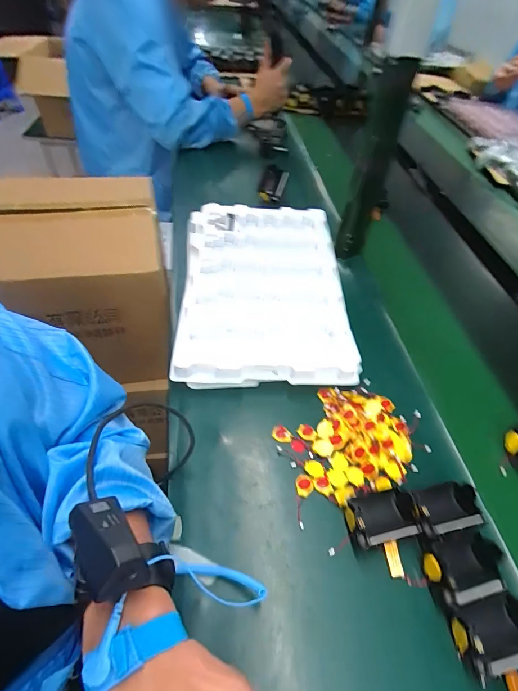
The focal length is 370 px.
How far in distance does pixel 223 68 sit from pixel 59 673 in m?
1.896

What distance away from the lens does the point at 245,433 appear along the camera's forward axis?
0.468m

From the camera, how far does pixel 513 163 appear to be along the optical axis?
105.9 centimetres

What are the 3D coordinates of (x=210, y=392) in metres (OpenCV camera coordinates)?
(-0.067, 0.068, 0.511)

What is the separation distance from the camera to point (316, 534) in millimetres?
373

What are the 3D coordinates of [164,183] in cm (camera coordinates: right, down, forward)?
(-28.5, -48.8, 121.5)

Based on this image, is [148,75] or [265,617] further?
[148,75]

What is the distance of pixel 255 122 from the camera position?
1204 millimetres

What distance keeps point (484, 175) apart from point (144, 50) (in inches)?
37.87

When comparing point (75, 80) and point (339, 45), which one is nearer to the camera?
point (75, 80)

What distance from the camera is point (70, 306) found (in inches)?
24.37

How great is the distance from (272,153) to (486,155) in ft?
2.019

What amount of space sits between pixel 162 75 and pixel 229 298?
0.769m

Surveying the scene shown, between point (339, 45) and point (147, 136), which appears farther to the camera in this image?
point (339, 45)

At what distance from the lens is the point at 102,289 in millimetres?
598

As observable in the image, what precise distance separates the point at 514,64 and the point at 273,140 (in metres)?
0.899

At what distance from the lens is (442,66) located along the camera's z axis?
6.067 feet

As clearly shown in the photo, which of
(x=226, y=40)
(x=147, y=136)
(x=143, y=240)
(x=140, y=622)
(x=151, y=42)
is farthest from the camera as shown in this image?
(x=226, y=40)

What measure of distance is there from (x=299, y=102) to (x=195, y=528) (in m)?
1.525

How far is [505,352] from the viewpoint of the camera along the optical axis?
2.284 feet

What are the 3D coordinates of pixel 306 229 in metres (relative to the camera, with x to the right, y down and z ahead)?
(0.098, -0.225, 0.759)

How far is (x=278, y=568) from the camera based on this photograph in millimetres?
357

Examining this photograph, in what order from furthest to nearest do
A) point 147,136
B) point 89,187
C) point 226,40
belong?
1. point 226,40
2. point 147,136
3. point 89,187
